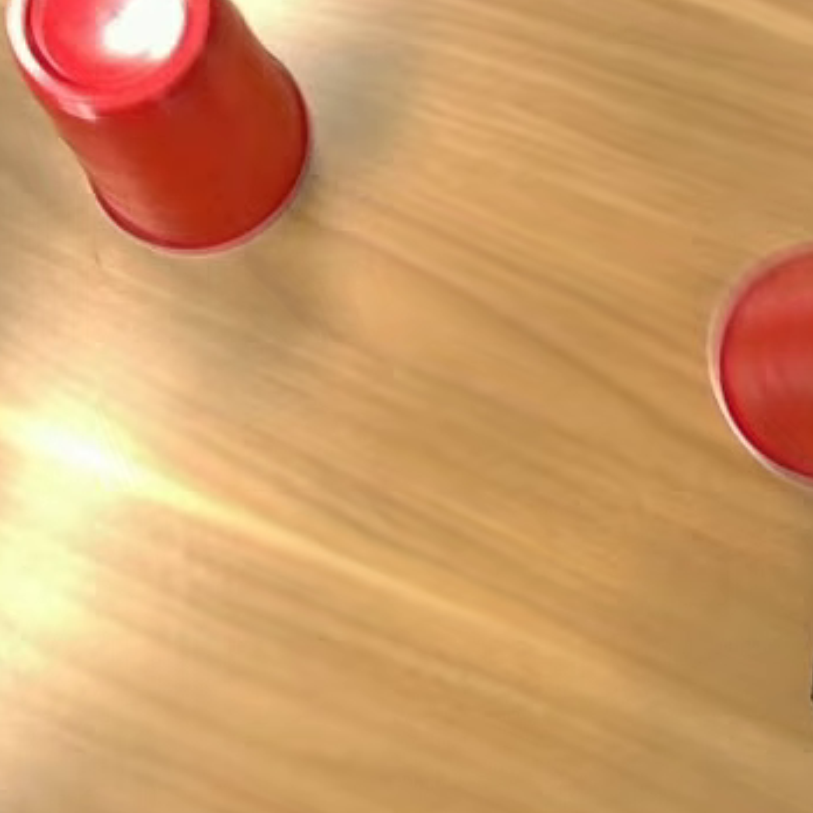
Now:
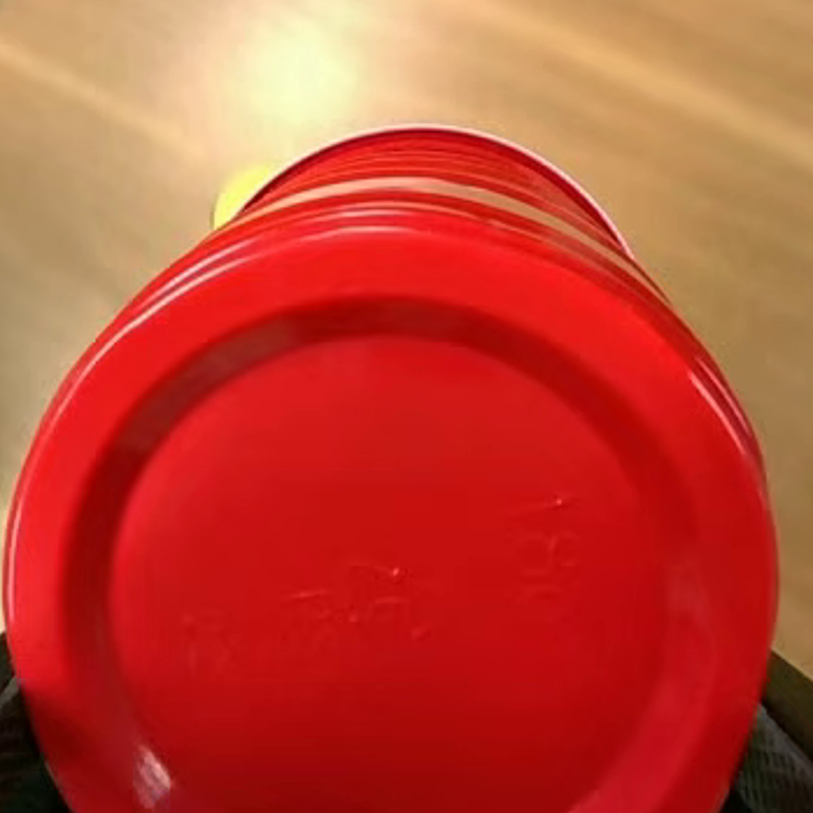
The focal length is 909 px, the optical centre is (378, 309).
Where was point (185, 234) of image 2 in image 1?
hidden
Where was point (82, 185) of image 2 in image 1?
out of view
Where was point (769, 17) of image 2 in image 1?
out of view
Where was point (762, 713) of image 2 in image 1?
on the gripper
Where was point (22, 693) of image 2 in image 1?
on the gripper
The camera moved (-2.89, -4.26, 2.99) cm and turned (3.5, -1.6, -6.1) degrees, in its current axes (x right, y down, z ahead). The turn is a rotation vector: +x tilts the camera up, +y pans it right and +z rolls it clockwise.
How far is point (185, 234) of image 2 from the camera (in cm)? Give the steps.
In image 1: hidden, so can't triangulate
Depth by eye ≈ 36.0 cm
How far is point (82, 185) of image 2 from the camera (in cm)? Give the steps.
In image 1: out of view, so can't triangulate
Depth by eye ≈ 36.7 cm
